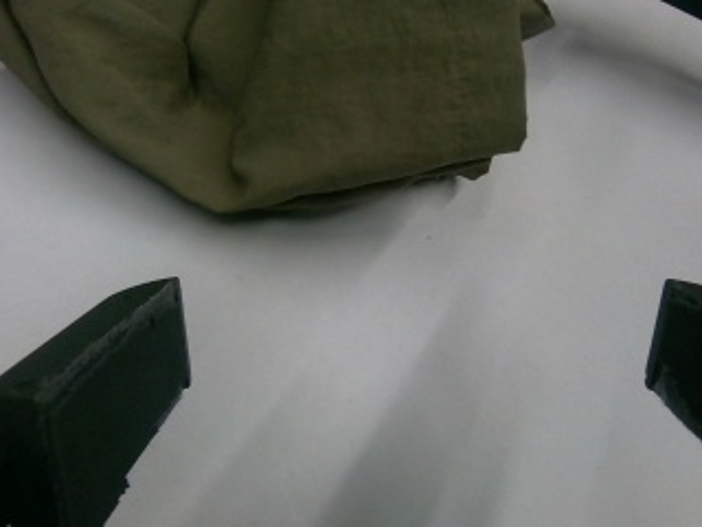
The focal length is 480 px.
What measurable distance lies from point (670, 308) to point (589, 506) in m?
0.089

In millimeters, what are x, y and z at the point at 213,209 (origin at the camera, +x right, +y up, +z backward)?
(-46, 18, -163)

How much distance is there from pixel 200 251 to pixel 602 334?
0.149 metres

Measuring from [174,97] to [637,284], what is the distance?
198mm

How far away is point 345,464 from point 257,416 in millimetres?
28

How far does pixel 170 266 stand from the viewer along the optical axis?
15.5cm

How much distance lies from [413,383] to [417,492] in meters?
0.032

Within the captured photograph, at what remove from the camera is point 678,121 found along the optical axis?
0.288 m

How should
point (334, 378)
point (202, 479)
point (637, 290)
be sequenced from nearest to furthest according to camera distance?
point (202, 479)
point (334, 378)
point (637, 290)

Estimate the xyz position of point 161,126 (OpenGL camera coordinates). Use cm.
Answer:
(-6.7, 4.8, -17.0)

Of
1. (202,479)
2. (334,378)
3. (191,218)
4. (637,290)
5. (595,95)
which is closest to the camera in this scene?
(202,479)

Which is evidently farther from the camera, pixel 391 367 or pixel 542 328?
pixel 542 328

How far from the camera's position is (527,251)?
193 millimetres

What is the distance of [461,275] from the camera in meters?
0.178

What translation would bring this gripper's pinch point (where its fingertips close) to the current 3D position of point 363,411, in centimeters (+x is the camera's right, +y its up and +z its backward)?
(-1.2, -3.7, -2.8)

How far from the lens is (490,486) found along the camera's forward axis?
0.439 feet

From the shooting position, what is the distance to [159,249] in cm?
15.7

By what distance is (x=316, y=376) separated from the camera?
14.3 centimetres

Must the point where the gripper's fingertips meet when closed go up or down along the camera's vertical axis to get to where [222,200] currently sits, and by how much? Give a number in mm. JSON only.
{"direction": "up", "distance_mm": 28}

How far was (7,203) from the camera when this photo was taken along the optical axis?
156mm

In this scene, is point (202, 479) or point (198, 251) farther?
point (198, 251)

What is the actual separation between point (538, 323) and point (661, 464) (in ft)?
0.191

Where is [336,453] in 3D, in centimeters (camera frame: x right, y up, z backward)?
(-0.4, -5.2, -13.1)

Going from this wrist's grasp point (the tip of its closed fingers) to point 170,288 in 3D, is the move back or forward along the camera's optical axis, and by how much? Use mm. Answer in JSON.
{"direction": "back", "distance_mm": 35}

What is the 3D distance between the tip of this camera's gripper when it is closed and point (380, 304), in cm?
5.2

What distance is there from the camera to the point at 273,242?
0.553ft

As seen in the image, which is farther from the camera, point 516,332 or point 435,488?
point 516,332
